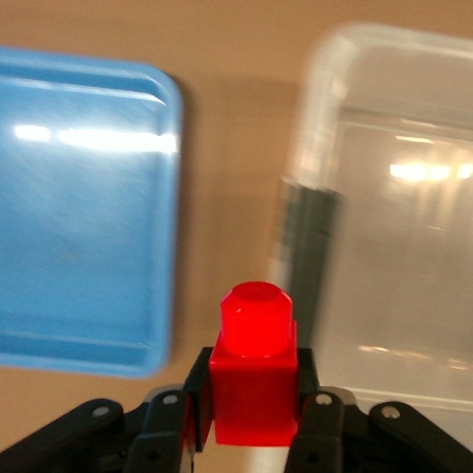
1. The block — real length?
about 61 millimetres
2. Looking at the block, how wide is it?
about 31 millimetres
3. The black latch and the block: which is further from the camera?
the black latch
